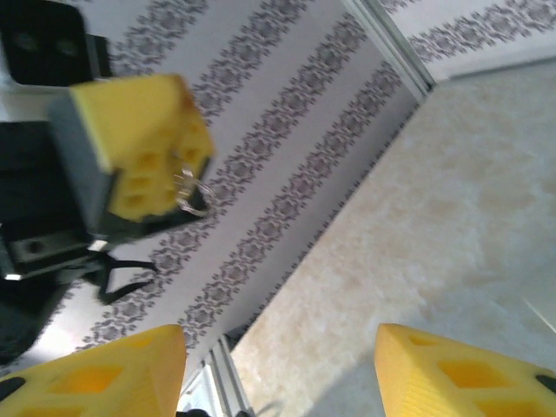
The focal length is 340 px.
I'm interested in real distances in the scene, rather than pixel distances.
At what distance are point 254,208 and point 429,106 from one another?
16.56 inches

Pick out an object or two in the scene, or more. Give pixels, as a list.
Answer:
- small silver ring (193, 193)

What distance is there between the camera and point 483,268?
405mm

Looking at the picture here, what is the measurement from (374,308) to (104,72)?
1.440ft

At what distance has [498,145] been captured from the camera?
1.648 feet

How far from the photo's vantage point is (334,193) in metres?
0.783

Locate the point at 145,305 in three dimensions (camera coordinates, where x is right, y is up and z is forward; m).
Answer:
(-0.268, -0.188, 0.687)

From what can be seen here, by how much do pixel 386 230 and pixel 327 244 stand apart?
0.134m

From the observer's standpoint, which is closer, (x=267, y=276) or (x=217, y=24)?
(x=217, y=24)

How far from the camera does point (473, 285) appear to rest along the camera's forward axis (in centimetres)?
40.2

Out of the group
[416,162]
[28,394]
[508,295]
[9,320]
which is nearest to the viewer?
[28,394]

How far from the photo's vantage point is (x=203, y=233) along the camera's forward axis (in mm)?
698

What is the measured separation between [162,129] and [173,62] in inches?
22.26

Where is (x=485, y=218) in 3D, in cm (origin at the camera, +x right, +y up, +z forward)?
(27.1, -0.8, 44.4)

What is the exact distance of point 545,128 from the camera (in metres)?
0.458

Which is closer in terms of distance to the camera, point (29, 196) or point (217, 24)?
point (29, 196)

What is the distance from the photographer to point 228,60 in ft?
2.119

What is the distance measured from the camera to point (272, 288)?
778 millimetres
